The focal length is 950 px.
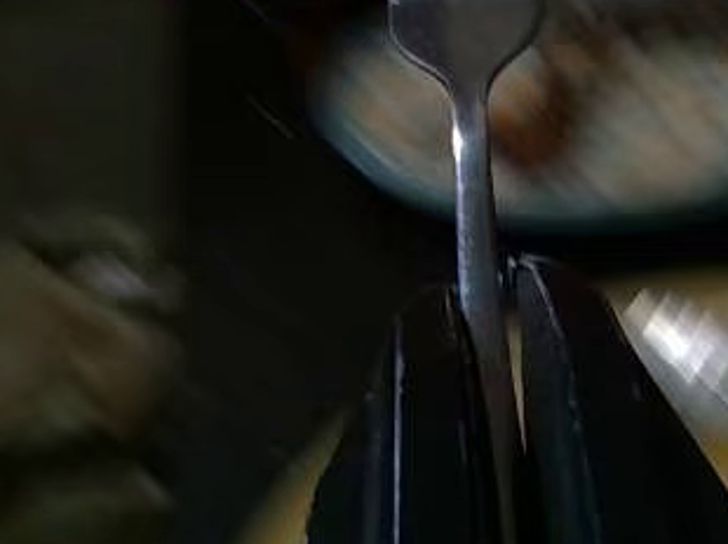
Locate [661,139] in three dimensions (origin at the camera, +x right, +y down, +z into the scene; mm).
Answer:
(102, -46, 320)

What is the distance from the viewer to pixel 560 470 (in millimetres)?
75

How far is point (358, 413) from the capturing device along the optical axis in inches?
3.33

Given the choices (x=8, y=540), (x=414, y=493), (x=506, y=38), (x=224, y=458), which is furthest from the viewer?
(x=8, y=540)

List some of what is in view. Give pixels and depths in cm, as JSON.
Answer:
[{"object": "fork", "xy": [466, 10], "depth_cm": 14.1}]

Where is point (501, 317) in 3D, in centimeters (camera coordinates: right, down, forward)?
(1.5, 0.5, 10.3)

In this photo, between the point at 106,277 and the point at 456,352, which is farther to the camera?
the point at 106,277

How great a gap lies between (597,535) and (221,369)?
235 mm

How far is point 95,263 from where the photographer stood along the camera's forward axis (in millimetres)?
978

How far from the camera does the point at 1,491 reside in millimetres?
936

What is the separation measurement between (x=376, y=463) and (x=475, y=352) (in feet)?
0.062

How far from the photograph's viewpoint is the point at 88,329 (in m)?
0.929

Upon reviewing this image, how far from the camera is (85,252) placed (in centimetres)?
99.2

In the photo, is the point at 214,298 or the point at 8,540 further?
the point at 8,540

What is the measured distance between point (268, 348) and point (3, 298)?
71.5cm

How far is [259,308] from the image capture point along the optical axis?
31.3cm

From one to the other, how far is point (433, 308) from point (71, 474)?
90.7 centimetres

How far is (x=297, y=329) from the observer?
0.987 feet
